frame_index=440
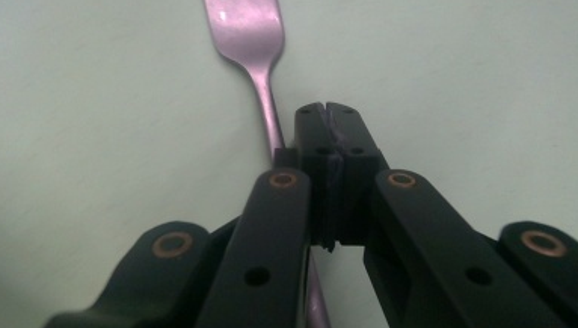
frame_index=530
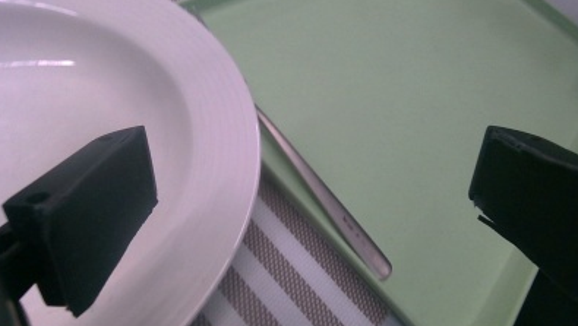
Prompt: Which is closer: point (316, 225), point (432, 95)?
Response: Point (316, 225).

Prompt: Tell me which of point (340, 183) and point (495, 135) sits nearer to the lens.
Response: Point (495, 135).

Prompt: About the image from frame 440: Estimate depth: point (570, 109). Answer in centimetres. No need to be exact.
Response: About 13 cm.

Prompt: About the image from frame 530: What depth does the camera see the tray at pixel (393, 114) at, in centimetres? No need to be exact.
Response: About 22 cm.

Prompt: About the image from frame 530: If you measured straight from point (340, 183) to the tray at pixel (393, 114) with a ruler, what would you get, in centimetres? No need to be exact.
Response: About 7 cm.

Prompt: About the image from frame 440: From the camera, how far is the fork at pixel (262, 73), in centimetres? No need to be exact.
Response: About 11 cm.

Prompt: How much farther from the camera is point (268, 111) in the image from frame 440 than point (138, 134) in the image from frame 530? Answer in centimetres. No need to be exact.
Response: 3 cm.

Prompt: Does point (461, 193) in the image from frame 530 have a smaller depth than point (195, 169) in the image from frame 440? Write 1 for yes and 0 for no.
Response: 0

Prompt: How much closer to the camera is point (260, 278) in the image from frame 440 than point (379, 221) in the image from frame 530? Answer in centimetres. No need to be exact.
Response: 13 cm.

